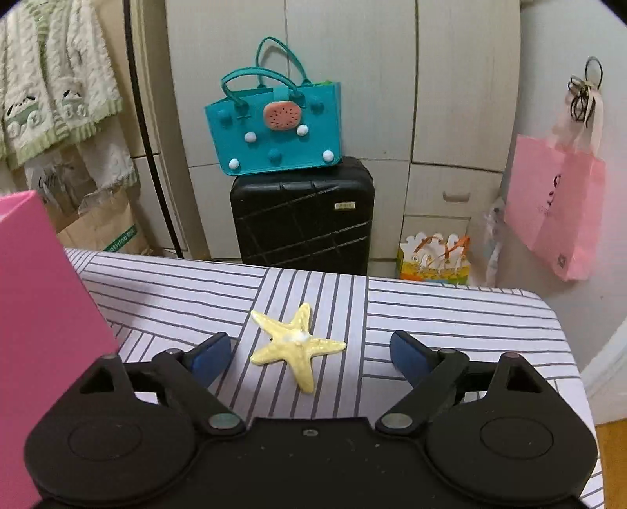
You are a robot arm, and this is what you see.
### From the camera's viewpoint, is the spot at (520, 187) closer in than the spot at (250, 444)? (yes/no)
no

### The spot at (174, 345) is how far from the camera? Roughly is fine. Use a full sentence.
The z-distance from the camera to the spot at (174, 345) is 6 inches.

### is the spot at (223, 176) more distant from the lens than the spot at (238, 251)
(yes/no)
no

### Estimate how far the spot at (223, 176) lies from the spot at (250, 444) in the physical scene. Roughly is fine. Use a full sentence.
The real-world distance between the spot at (250, 444) and the spot at (223, 176) is approximately 37 inches.

### For the log: distance between the spot at (520, 187) and the spot at (358, 318)? Roughly is fine. Use a full sentence.
The estimated distance from the spot at (358, 318) to the spot at (520, 187) is 28 inches.

### Estimate how far the spot at (174, 345) lies from the spot at (118, 72) in the physical scene. Roughly is fine. Use a full sentence.
Measured point to point, the spot at (118, 72) and the spot at (174, 345) are 43 inches apart.

